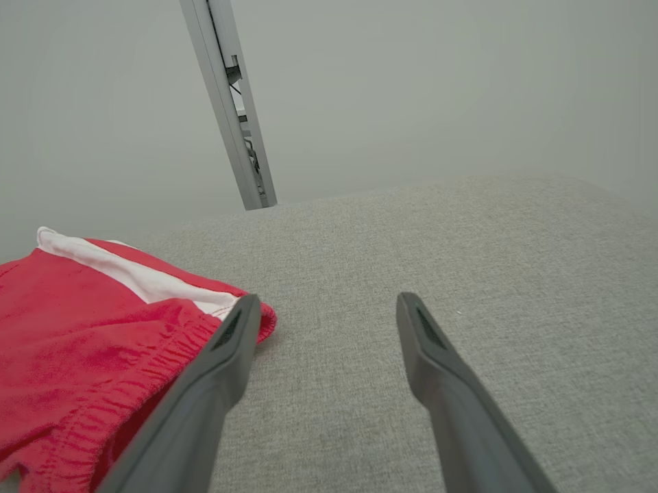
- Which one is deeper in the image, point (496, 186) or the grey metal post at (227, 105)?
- the grey metal post at (227, 105)
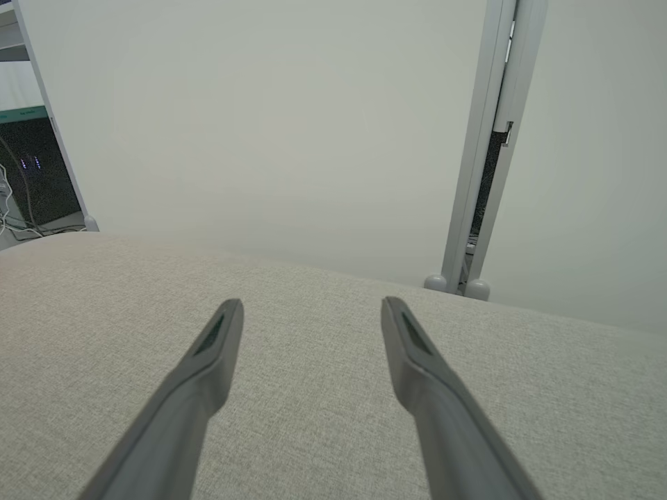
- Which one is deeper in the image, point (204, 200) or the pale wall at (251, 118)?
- point (204, 200)
